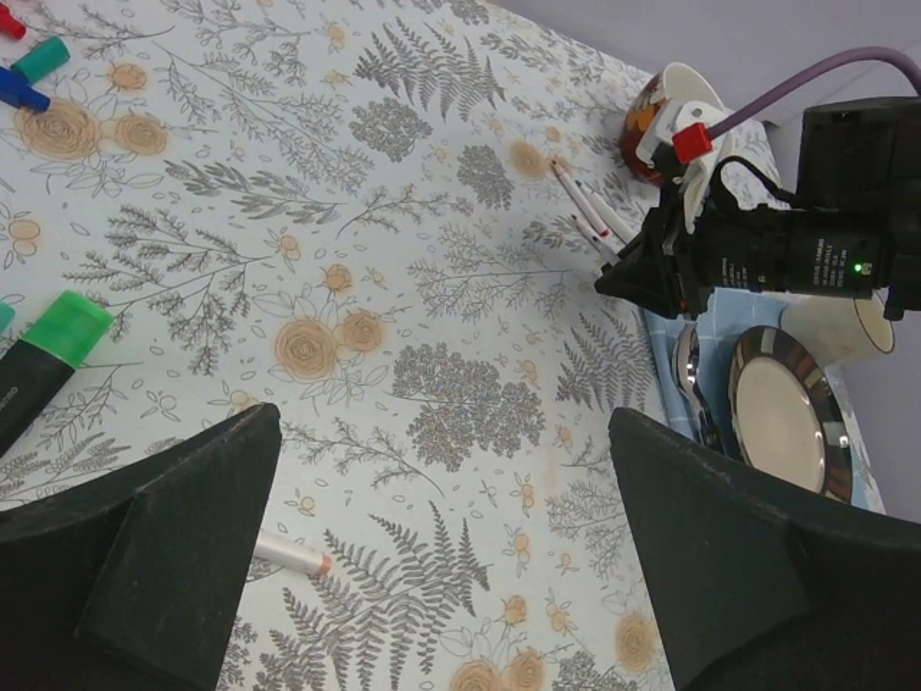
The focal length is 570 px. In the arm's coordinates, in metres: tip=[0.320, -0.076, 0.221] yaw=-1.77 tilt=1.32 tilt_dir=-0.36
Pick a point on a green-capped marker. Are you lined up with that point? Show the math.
Green-capped marker: pixel (49, 53)
Going straight down, the gripper lands at: (247, 503)
Gap right in the picture ≈ -0.146 m
Gap up in the picture ≈ 0.228 m
Picture right, in the arm's axes = (cos(yaw), sin(yaw)) = (cos(-1.77), sin(-1.77)) = (-0.198, -0.980)
Picture up, in the arm's axes = (-sin(yaw), cos(yaw)) = (0.980, -0.198)
Move = gap right · picture right + gap up · picture up = -0.146 · (-0.198, -0.980) + 0.228 · (0.980, -0.198) = (0.252, 0.098) m
Goal = tip + move = (0.320, -0.076) + (0.252, 0.098) = (0.572, 0.022) m
Length of the move = √(0.252² + 0.098²) = 0.270 m
Lined up (within 0.02 m)? 0.270 ≥ 0.02, so no
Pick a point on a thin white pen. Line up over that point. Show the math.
Thin white pen: pixel (599, 205)
Going straight down, the gripper lands at: (247, 503)
Gap right in the picture ≈ 0.282 m
Gap up in the picture ≈ 0.299 m
Picture right, in the arm's axes = (cos(yaw), sin(yaw)) = (cos(-1.77), sin(-1.77)) = (-0.198, -0.980)
Picture up, in the arm's axes = (-sin(yaw), cos(yaw)) = (0.980, -0.198)
Move = gap right · picture right + gap up · picture up = 0.282 · (-0.198, -0.980) + 0.299 · (0.980, -0.198) = (0.237, -0.336) m
Goal = tip + move = (0.320, -0.076) + (0.237, -0.336) = (0.557, -0.412) m
Length of the move = √(0.237² + (-0.336)²) = 0.411 m
Lined up before moving (within 0.02 m)? 0.411 ≥ 0.02, so no
